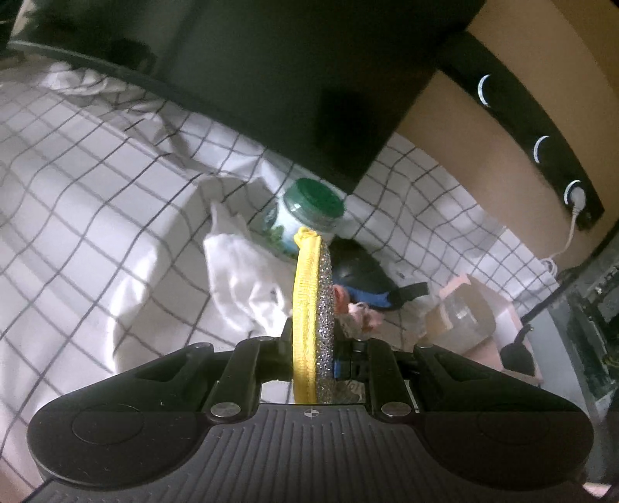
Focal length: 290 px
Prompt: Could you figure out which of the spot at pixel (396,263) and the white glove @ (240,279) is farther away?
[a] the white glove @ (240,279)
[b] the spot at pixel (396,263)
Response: [b]

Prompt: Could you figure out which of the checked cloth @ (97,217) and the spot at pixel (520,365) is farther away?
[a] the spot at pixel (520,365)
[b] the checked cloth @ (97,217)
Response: [a]

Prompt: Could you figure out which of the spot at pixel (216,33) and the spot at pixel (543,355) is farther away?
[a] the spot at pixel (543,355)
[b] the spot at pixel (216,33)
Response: [a]

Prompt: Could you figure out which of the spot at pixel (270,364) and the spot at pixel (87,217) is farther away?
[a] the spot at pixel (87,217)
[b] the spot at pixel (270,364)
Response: [a]

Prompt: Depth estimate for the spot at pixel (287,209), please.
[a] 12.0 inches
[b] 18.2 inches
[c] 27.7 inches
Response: [a]

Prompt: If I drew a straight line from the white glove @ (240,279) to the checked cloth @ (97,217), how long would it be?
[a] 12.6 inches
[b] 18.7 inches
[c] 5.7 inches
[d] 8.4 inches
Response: [c]

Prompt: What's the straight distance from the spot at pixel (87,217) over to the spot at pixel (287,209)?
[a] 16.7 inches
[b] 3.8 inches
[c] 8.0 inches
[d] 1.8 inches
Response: [c]

